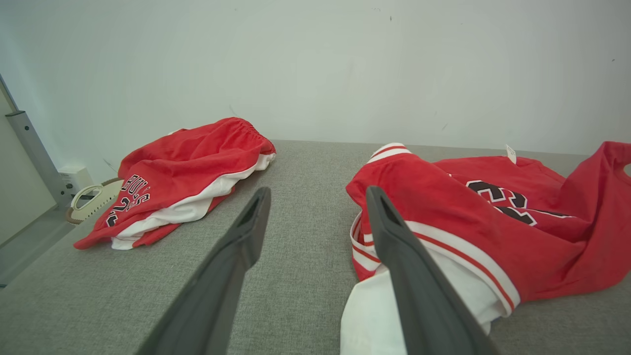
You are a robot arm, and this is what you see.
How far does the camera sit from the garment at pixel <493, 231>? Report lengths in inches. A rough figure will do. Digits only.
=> 7
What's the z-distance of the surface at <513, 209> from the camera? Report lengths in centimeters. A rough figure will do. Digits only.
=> 22
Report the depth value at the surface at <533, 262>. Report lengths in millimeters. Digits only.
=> 174
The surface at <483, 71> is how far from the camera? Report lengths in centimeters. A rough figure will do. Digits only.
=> 55
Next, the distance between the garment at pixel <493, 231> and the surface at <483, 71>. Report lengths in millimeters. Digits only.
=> 535
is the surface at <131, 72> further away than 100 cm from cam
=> no
